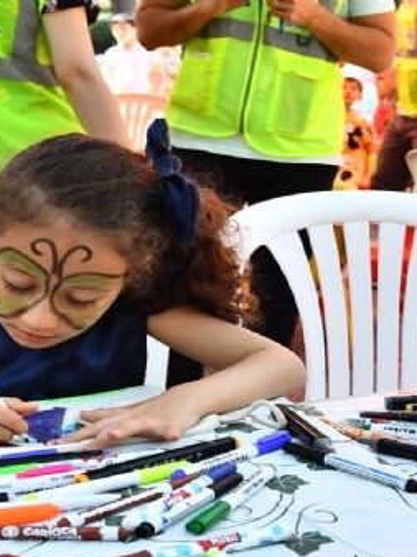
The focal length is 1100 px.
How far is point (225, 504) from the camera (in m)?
0.985
